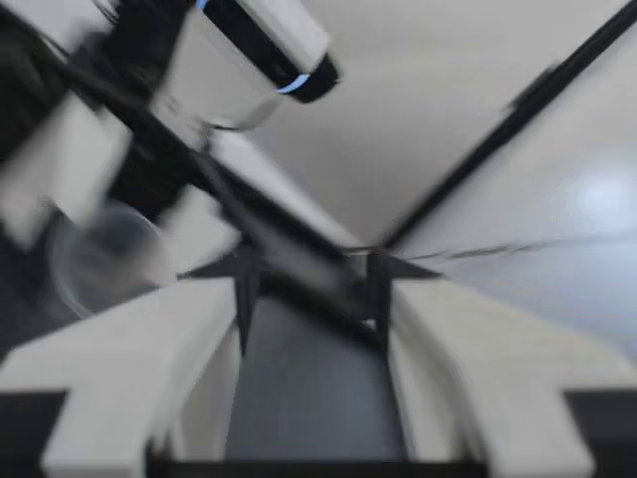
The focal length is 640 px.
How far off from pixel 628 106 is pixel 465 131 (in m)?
0.192

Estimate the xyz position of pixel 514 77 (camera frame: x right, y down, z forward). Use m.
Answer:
(0.245, -0.211, 0.782)

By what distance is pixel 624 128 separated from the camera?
2.346 feet

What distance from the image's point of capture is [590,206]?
0.742m

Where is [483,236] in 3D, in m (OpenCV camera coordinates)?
(0.213, -0.015, 0.806)

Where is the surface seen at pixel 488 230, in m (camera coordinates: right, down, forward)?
(0.218, -0.022, 0.802)

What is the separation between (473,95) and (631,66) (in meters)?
0.181

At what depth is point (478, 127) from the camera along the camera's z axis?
2.671 ft

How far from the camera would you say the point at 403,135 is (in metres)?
0.845

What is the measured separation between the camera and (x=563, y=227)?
2.489 ft

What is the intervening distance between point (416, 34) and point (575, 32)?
0.186 m

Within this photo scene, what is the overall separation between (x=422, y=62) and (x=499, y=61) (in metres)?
0.093

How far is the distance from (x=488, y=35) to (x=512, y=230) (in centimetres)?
24.1

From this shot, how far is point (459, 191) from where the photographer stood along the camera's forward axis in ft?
2.670

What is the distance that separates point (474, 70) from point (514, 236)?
214 millimetres

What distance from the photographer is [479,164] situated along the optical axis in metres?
0.799

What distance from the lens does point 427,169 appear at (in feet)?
2.797

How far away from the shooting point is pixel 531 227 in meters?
0.777
